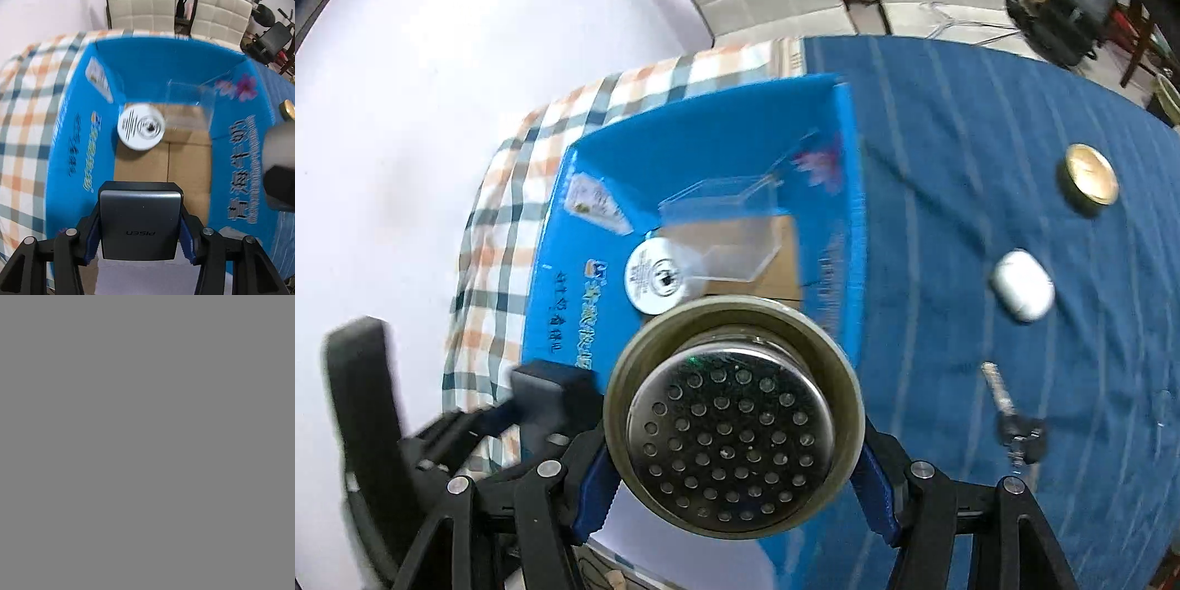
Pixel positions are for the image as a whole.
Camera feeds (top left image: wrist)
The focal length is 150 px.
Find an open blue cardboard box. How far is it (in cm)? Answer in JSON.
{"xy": [144, 64], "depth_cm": 20.0}
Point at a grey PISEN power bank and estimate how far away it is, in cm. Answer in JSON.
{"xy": [139, 223], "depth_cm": 9.0}
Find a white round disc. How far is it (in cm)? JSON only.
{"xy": [141, 126], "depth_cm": 21.2}
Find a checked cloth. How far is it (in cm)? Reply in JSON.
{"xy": [12, 132], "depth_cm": 26.4}
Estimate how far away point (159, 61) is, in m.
0.19
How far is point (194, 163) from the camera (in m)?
0.24
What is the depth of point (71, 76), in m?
0.28
